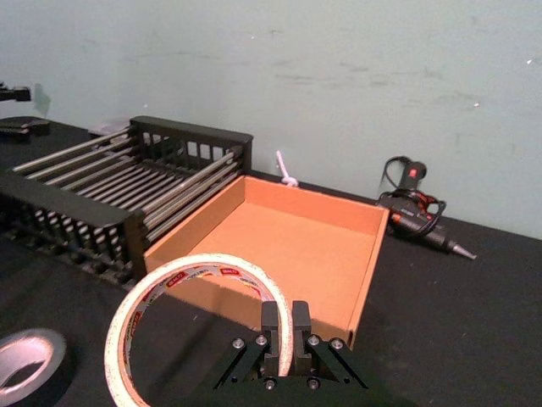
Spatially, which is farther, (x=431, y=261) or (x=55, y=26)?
(x=55, y=26)

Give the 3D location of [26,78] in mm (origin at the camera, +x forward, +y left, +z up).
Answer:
(782, 583, 308)

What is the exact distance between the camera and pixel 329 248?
39.6 cm

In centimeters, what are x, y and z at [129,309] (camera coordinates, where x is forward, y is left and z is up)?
(17.4, 7.5, -5.3)

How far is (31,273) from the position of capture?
34.6 centimetres

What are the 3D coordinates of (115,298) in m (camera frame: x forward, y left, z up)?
(0.317, 0.151, -0.087)

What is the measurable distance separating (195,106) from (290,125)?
0.185 m

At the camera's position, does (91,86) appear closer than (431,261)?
No

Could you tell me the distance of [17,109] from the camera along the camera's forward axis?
33.70 inches

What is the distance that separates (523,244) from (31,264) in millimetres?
582

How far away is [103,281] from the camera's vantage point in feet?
1.105

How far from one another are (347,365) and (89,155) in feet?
1.503

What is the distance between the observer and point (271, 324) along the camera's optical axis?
0.160 m

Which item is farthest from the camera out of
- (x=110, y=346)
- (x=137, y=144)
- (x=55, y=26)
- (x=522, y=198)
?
(x=55, y=26)

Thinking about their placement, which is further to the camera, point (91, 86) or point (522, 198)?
point (91, 86)

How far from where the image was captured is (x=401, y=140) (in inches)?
18.24

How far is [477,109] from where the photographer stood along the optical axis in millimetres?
410

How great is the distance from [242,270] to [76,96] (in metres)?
0.738

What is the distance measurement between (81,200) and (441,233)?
15.25 inches

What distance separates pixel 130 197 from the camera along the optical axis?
0.465 m

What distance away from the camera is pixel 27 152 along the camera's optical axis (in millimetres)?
635

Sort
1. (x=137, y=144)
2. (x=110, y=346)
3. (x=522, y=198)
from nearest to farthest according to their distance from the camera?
(x=110, y=346) < (x=522, y=198) < (x=137, y=144)

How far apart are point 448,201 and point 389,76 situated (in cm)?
19.3
